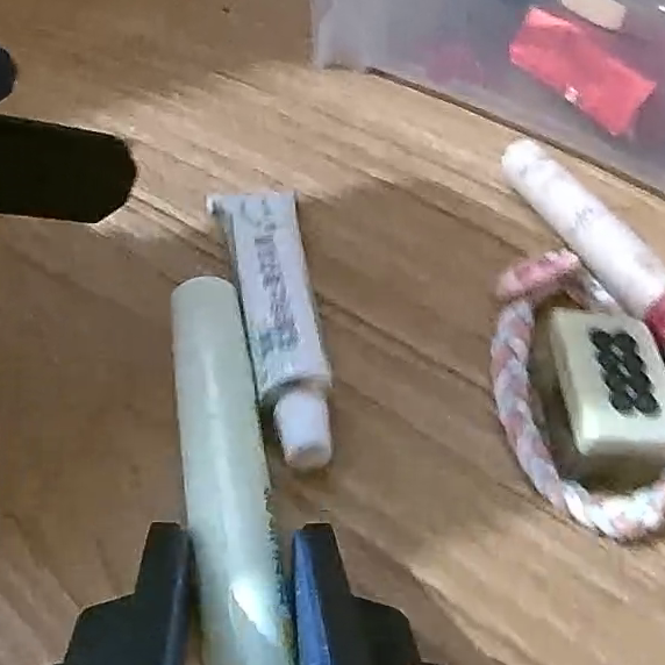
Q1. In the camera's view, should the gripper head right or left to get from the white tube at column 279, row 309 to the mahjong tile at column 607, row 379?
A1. right

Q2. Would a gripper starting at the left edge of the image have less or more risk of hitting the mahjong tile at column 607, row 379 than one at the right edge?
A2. less

